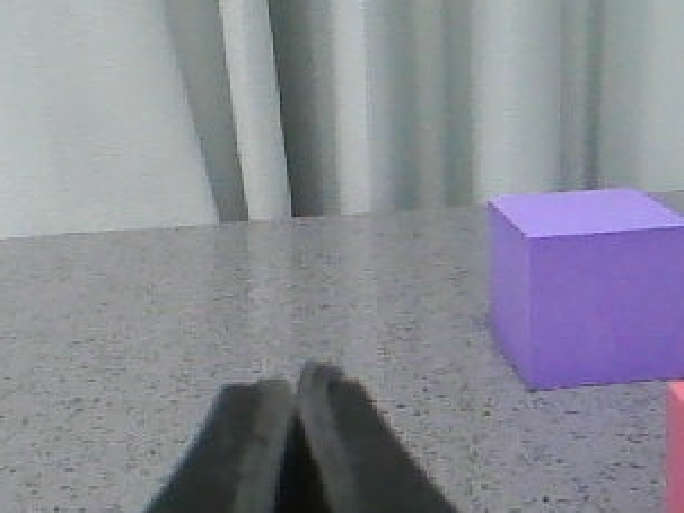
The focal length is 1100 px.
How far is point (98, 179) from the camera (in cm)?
66.9
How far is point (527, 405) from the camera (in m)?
0.40
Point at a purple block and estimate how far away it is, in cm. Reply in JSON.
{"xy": [590, 281], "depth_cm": 40.4}
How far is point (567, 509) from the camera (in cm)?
33.3
